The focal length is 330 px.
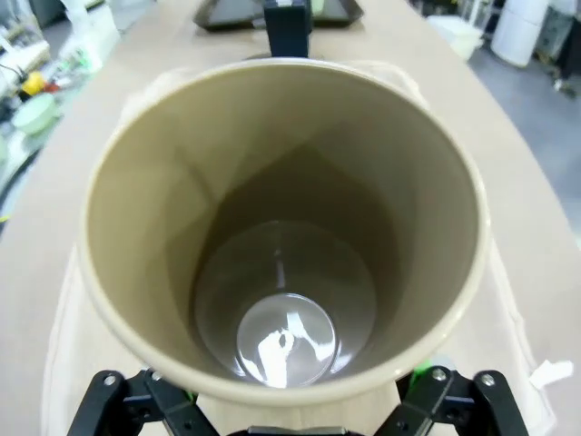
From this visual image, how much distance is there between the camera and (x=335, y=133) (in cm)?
11.6

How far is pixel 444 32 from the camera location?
75.45 inches

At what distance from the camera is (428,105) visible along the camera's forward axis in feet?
1.122

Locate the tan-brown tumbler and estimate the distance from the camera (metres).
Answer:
[280, 227], 0.155 metres

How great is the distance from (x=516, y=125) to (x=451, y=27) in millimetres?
854

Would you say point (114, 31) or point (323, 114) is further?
point (114, 31)

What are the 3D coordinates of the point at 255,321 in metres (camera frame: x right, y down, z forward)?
(-0.019, 0.046, 0.156)

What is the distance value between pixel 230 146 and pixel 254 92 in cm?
2.3

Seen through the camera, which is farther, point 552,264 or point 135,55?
point 135,55

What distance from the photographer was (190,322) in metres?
0.126

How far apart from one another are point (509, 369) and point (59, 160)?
0.473 meters

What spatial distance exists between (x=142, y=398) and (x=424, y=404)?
0.085 meters

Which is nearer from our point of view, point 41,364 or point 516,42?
point 41,364

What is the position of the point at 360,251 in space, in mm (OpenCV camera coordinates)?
(30, 12, 150)

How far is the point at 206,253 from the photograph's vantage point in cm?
14.0

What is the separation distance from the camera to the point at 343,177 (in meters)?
0.129

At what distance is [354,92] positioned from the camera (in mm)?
102

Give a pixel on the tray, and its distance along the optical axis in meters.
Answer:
(217,14), 0.508 meters

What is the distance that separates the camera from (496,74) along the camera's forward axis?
82.66 inches
